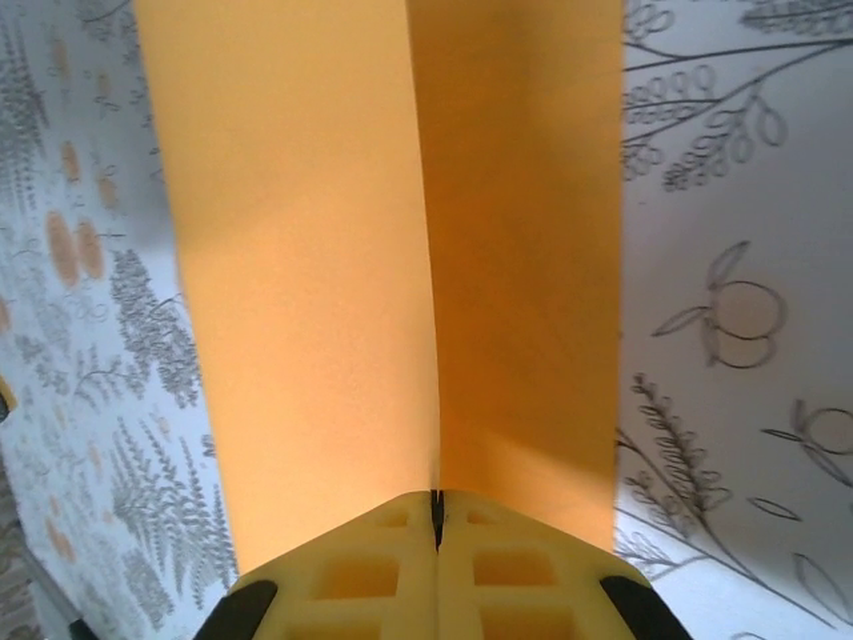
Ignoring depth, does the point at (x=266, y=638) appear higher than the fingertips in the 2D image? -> No.
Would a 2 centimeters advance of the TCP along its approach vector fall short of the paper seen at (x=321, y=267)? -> yes
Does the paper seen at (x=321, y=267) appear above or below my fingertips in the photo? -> The paper seen at (x=321, y=267) appears above the fingertips in the photo.
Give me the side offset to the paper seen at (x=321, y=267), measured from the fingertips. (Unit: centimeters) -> 2.7 centimeters left or so.
